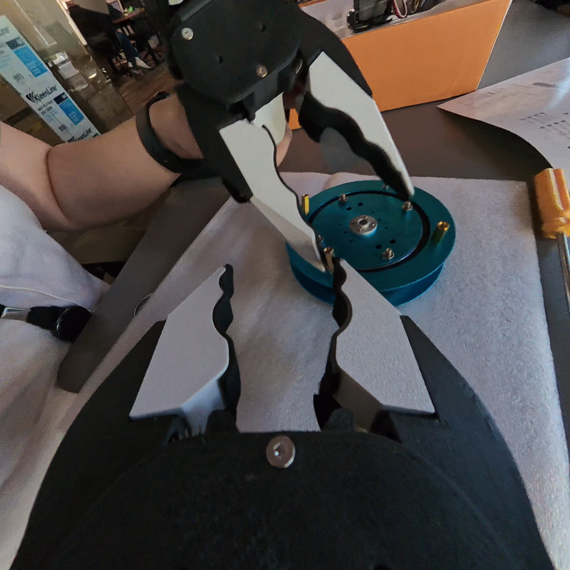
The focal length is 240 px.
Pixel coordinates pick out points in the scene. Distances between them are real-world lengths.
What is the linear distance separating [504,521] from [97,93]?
11.620ft

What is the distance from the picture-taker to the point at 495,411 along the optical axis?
0.403 feet

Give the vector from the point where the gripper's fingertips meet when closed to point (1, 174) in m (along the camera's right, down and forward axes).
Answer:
(-0.277, -0.095, 0.082)

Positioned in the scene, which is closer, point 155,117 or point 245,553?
point 245,553

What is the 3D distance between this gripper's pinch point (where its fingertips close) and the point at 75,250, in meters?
0.505

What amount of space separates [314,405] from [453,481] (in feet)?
0.325

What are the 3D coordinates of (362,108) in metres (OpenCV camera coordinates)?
(0.046, -0.106, 0.144)

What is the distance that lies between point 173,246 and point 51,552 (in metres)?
0.252

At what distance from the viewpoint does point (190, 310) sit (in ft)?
0.315

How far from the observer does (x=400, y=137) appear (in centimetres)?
29.0

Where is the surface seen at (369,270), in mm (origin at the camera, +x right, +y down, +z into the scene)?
(56, -10, 159)

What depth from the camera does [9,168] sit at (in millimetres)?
239

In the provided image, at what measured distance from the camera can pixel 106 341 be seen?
0.207m

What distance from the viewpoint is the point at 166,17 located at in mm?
126

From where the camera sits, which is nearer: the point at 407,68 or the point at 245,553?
the point at 245,553

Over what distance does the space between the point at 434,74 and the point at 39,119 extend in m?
2.883

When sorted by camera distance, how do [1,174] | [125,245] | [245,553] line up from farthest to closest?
[125,245]
[1,174]
[245,553]

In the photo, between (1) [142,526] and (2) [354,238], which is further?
(2) [354,238]

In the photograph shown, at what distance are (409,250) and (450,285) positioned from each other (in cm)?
4.0

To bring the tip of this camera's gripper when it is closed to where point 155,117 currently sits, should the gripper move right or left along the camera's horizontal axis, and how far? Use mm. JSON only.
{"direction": "left", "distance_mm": 116}

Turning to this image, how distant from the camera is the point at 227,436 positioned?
53mm

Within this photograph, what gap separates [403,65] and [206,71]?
29.0 cm

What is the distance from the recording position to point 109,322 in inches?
8.62

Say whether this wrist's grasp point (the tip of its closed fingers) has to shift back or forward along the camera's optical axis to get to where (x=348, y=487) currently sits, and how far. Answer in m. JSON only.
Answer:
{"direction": "back", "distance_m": 0.108}

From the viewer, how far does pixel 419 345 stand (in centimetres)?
8.0

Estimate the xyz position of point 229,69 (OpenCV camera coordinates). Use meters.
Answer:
(-0.031, -0.118, 0.131)

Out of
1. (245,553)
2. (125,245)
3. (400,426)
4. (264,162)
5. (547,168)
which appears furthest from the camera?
(125,245)
